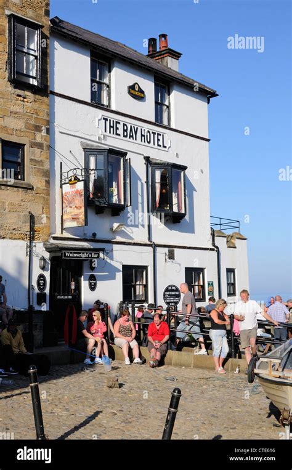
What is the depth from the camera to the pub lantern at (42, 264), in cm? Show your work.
Edge pixels: (42, 256), (42, 270)
Actual span across the view ≈ 38.9 cm
Apparent span = 270 − 256 = 14 px
Focal length ≈ 560 px
Distance = focal length × actual span / apparent span = 560 × 38.9 / 14 = 1556.0 cm
